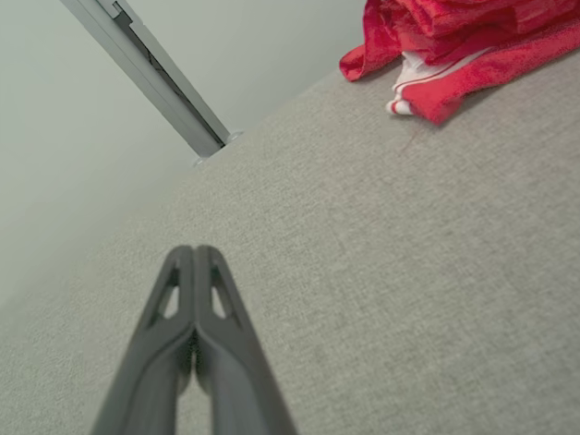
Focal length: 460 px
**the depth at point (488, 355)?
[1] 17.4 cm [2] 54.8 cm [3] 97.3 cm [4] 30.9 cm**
[1] 17.4 cm

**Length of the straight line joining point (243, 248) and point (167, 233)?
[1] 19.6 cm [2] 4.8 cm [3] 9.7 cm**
[3] 9.7 cm

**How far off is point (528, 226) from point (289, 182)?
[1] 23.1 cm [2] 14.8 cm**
[2] 14.8 cm

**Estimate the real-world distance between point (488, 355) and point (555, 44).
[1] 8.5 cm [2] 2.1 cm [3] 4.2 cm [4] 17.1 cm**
[4] 17.1 cm

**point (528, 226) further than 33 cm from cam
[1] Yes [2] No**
[2] No

